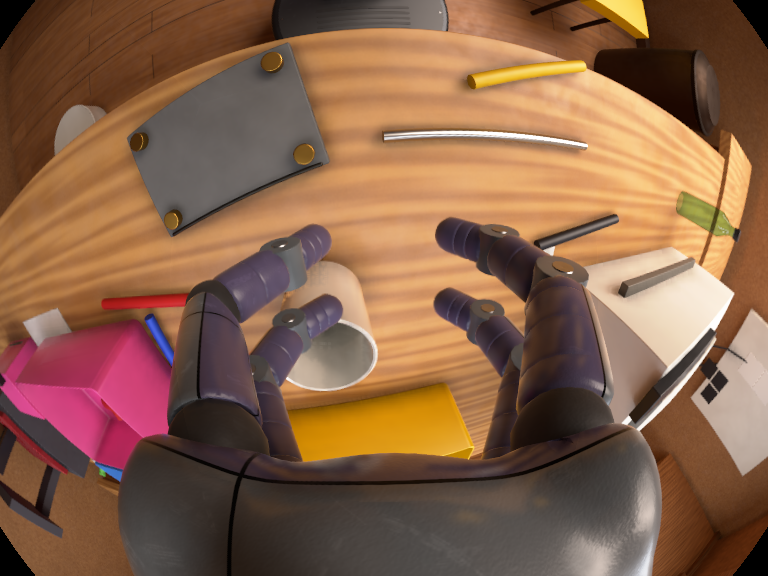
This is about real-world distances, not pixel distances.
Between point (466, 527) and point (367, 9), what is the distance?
1.051 metres

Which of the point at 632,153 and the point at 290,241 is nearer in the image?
the point at 290,241

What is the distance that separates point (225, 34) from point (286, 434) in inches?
53.63

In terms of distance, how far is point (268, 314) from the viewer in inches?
11.90

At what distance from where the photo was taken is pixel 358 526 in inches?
0.79

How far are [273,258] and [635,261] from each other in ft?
1.926

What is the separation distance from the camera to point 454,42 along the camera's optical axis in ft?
0.584

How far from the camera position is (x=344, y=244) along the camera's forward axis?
0.275m

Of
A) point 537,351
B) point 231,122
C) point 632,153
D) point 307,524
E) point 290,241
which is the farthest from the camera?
point 632,153

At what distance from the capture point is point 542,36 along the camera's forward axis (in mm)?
791

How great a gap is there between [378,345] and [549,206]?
292 millimetres

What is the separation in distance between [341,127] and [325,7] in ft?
2.660

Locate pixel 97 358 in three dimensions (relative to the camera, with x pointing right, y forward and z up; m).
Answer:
(-0.351, 0.192, -0.086)

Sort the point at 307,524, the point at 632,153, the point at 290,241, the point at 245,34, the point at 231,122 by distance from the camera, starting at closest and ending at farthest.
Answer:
the point at 307,524, the point at 290,241, the point at 231,122, the point at 632,153, the point at 245,34

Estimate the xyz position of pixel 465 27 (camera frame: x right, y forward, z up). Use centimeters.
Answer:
(36.2, 77.5, 115.6)

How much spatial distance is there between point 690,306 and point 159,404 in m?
0.822

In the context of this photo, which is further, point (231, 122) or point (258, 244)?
point (258, 244)

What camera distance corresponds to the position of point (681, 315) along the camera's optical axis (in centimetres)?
23.0

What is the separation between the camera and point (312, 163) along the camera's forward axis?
21.3cm

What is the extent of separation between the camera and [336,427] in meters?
0.375

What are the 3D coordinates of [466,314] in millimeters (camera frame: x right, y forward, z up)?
(45, 143, -14)

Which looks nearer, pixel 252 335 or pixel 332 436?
pixel 252 335

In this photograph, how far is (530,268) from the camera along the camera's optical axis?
3.50 inches
